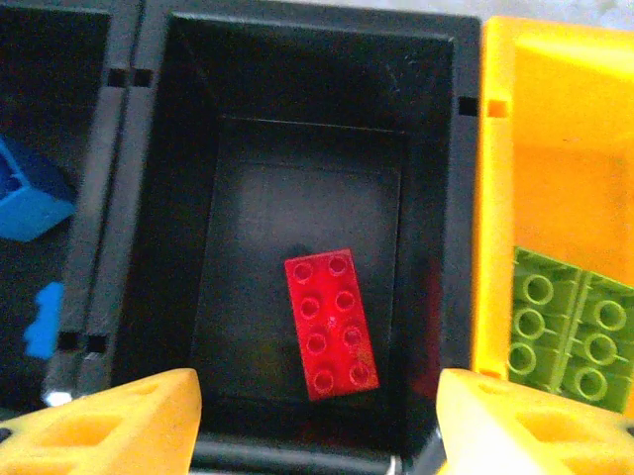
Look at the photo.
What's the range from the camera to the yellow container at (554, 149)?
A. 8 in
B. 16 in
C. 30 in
A. 8 in
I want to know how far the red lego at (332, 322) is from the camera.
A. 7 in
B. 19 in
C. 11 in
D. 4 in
A. 7 in
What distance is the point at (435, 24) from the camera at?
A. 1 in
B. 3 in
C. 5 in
C. 5 in
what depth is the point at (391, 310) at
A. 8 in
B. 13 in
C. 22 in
A. 8 in
